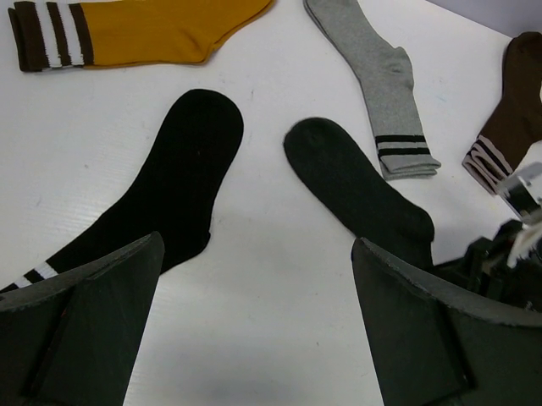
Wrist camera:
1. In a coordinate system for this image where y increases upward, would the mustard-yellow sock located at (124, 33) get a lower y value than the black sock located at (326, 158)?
no
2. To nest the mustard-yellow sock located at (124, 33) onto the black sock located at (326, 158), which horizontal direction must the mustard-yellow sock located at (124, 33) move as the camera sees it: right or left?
right
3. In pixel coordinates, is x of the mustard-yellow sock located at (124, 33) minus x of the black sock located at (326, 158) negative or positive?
negative
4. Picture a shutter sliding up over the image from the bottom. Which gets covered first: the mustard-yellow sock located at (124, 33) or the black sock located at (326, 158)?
the black sock
